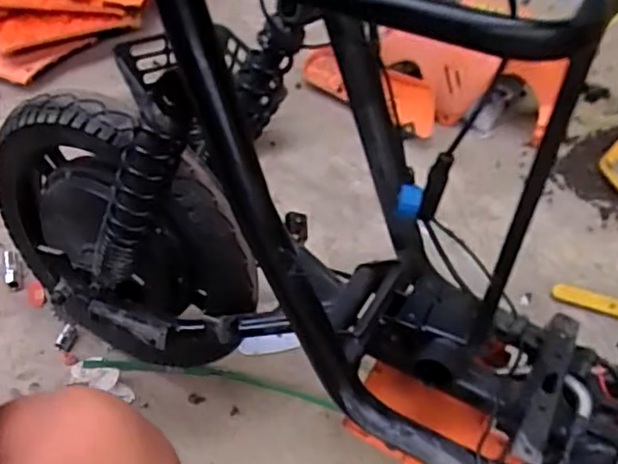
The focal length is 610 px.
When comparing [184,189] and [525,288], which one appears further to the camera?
[525,288]

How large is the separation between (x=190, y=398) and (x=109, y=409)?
52.9 centimetres

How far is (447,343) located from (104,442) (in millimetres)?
360

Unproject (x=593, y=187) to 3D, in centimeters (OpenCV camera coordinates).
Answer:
(52.6, -7.2, 128.3)

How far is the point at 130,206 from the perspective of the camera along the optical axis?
1.699ft

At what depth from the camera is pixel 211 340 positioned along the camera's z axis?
0.605 m

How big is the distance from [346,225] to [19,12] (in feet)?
3.005

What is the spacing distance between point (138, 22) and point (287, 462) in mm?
1047

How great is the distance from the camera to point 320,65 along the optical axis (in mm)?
1391

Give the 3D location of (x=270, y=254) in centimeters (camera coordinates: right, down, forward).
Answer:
(-3.1, 1.9, 46.6)

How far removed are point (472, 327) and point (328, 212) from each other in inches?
22.55

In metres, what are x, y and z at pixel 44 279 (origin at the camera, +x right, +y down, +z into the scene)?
(-0.378, 0.067, 0.822)

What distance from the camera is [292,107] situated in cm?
135.4

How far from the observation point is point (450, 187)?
1.175 m

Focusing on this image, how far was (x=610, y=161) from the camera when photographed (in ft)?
4.168

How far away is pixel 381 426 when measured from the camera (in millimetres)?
539

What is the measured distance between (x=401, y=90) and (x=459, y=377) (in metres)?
0.785

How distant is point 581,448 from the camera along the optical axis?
0.569 metres

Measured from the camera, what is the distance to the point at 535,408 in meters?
0.548
